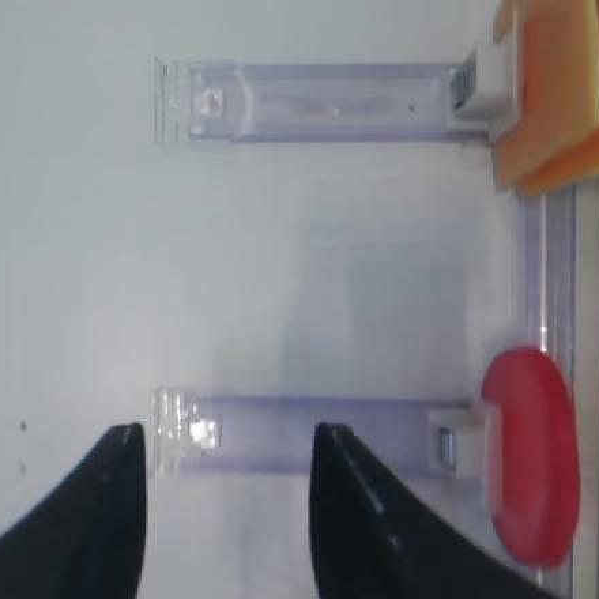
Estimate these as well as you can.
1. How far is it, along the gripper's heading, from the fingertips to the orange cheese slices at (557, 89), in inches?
Around 5.7 inches
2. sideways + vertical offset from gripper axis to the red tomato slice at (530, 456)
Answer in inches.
Right: 4.4 inches, then down: 2.9 inches
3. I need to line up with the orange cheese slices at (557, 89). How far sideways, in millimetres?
Right: 118 millimetres
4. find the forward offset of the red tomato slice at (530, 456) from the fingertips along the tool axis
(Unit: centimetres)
Around 10.3 centimetres
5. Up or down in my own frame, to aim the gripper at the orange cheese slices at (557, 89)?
Up
